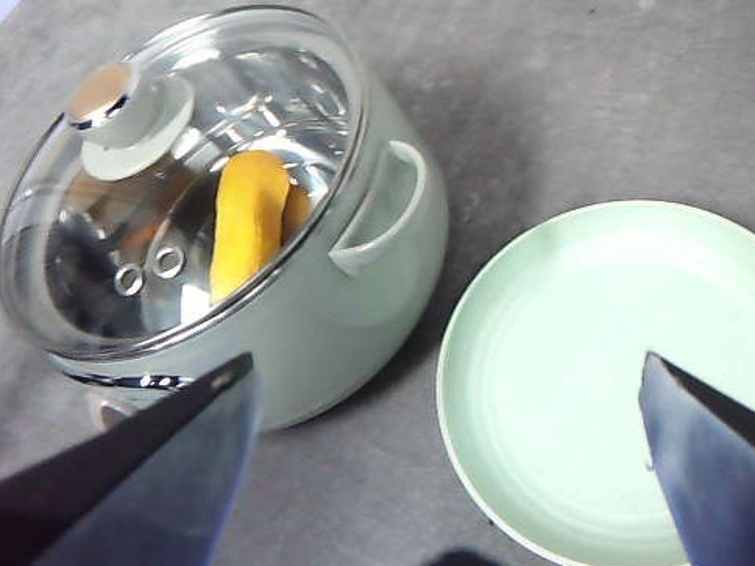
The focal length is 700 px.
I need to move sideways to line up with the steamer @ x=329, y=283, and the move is 6.0 cm to the left.
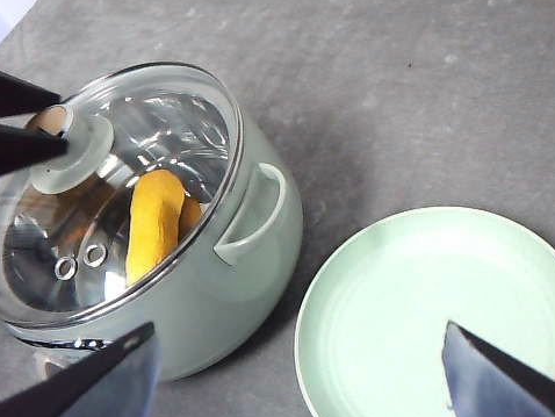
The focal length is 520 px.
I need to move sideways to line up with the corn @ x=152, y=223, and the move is 12.2 cm to the left.
